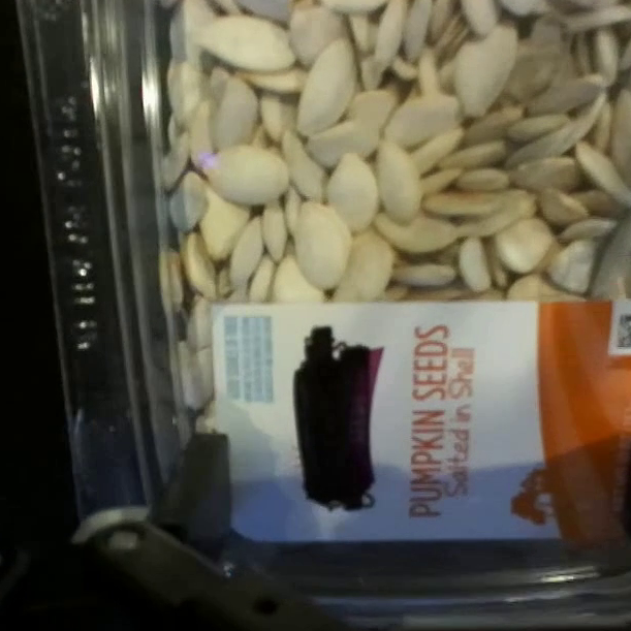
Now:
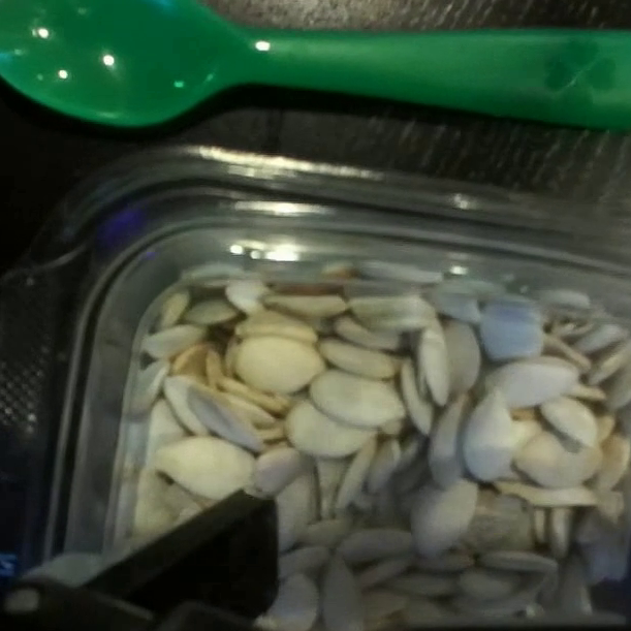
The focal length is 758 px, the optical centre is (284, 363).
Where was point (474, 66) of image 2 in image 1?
out of view
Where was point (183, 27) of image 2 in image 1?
out of view
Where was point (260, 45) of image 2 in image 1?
out of view
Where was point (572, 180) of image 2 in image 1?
out of view
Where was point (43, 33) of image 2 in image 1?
out of view
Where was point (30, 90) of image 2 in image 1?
out of view
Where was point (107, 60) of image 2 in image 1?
out of view
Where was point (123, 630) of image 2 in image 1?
on the gripper
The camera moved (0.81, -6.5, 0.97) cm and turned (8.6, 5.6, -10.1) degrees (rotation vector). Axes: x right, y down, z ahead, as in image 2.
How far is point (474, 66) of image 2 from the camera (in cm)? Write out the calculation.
Same point in image 1: out of view, so can't triangulate
Depth by eye: about 17.9 cm
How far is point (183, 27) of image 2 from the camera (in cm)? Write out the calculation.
Same point in image 1: out of view, so can't triangulate
Depth by eye: about 17.4 cm
